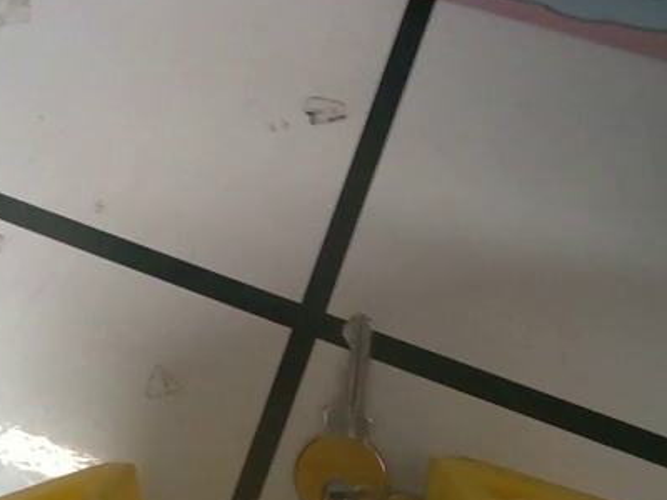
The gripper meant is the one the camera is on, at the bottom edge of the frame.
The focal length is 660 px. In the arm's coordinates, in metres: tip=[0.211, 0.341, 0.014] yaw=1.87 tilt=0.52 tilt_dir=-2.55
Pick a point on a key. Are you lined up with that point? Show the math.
Key: at (347, 432)
Going straight down, the gripper lands at: (288, 483)
Offset right in the image ≈ 0.010 m
Offset up in the image ≈ 0.007 m
Image right, in the arm's axes = (cos(yaw), sin(yaw)) = (cos(1.87), sin(1.87)) = (-0.295, 0.956)
Image up, in the arm's axes = (-sin(yaw), cos(yaw)) = (-0.956, -0.295)
Move = offset right × image right + offset up × image up = 0.010 × (-0.295, 0.956) + 0.007 × (-0.956, -0.295) = (-0.010, 0.007) m
Goal = tip + move = (0.211, 0.341) + (-0.010, 0.007) = (0.201, 0.348) m
Length of the move = √((-0.010)² + 0.007²) = 0.012 m
Lined up (within 0.02 m)? 0.012 < 0.02, so yes
